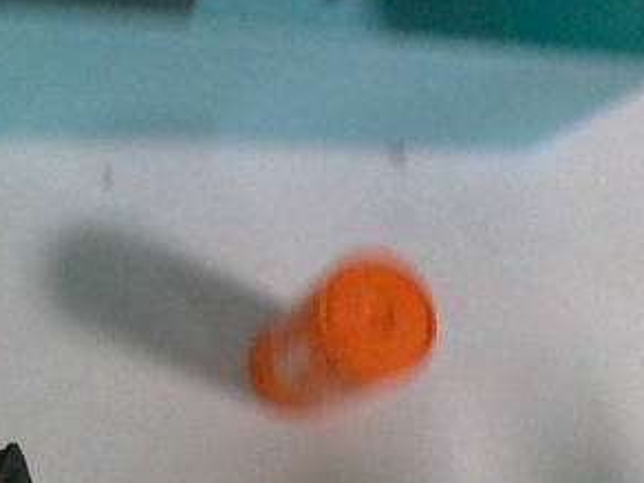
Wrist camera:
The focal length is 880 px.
Jaw opening for the orange cylinder located at column 362, row 327?
3.5 cm or so.

